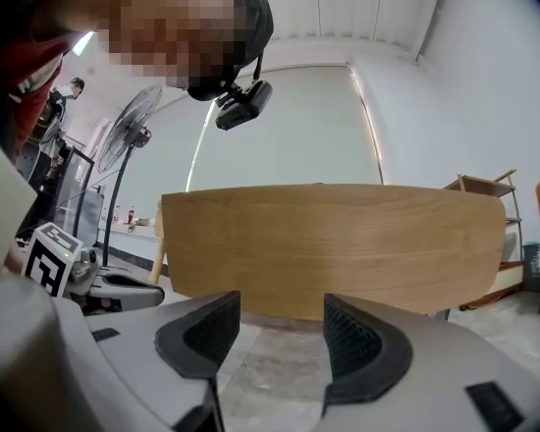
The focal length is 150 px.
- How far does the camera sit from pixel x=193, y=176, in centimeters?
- 139.5 cm.
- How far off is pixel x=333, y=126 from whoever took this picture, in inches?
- 44.8 in.
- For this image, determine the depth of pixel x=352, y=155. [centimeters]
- 104.2 cm.
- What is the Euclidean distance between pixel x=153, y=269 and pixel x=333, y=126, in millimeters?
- 1572 mm.
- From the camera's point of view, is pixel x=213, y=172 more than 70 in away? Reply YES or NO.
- NO.
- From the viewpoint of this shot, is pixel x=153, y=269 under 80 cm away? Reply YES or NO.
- YES.
